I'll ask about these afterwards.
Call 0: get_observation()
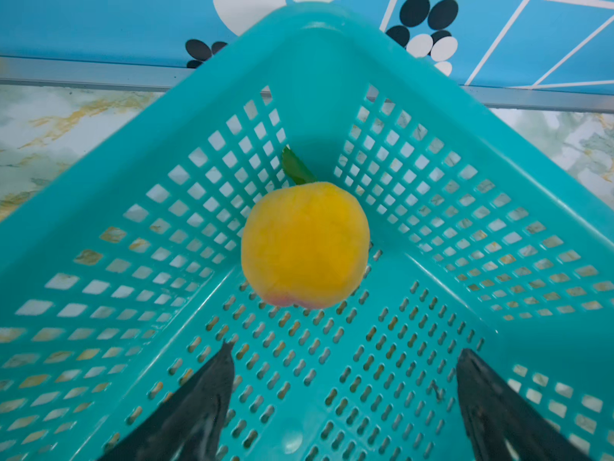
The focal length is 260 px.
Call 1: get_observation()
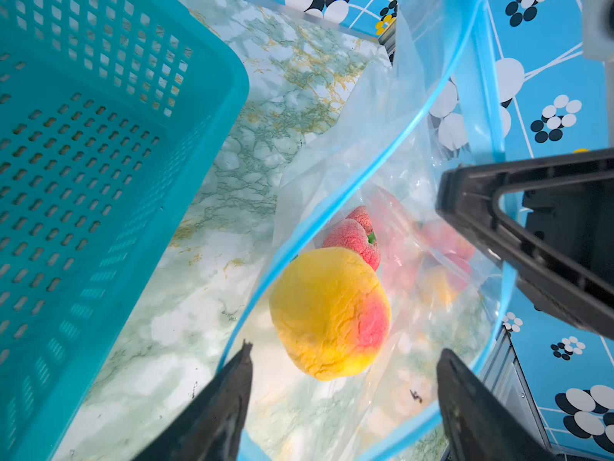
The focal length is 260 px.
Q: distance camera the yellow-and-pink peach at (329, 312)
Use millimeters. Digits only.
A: 137
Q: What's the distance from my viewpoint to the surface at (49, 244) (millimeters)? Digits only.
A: 226
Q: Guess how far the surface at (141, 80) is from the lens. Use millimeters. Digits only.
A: 252
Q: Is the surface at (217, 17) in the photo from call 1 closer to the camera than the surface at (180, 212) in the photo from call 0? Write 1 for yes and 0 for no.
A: 0
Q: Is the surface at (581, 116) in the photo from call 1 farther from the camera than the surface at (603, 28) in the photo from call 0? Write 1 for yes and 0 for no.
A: 1
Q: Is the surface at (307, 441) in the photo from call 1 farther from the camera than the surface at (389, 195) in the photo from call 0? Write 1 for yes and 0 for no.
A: 1
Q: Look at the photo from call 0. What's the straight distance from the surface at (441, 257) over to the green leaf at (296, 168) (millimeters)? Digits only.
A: 123
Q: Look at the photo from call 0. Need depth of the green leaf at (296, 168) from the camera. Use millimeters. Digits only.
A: 183
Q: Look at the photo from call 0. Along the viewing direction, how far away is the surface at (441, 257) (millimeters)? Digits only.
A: 183
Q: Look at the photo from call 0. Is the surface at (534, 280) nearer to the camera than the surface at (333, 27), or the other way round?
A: surface at (333, 27)
